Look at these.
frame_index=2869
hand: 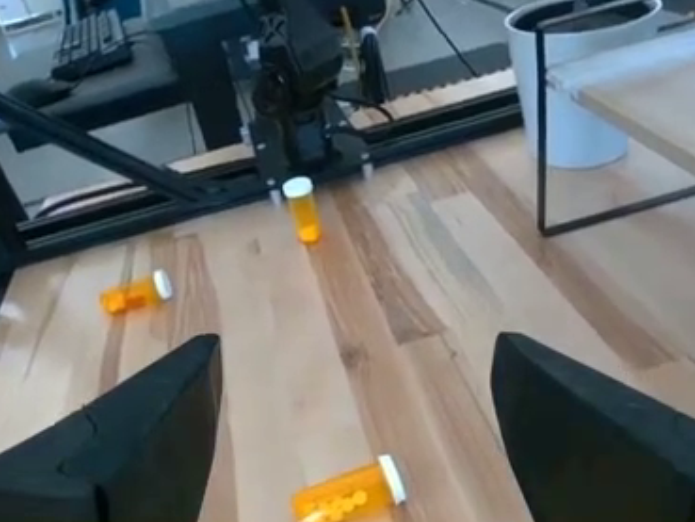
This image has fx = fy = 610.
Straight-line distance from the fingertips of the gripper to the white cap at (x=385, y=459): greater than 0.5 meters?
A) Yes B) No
B
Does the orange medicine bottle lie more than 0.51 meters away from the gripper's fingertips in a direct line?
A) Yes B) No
B
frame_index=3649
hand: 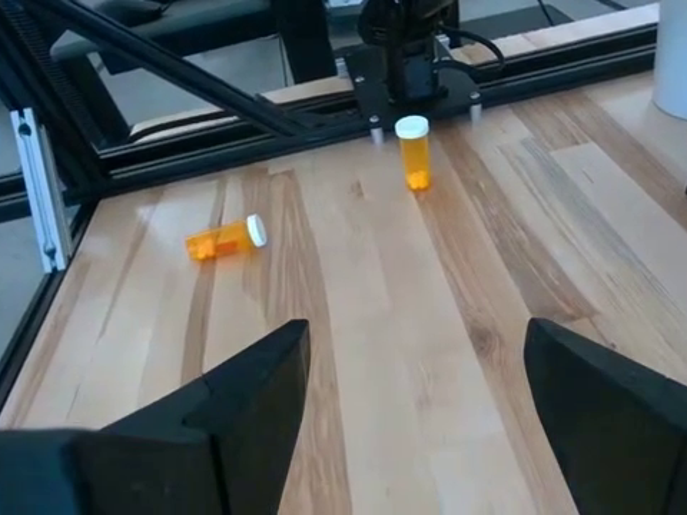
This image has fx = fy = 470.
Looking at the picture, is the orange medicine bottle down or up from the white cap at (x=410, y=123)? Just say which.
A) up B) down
B
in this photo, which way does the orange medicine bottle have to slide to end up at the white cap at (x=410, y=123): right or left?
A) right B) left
A
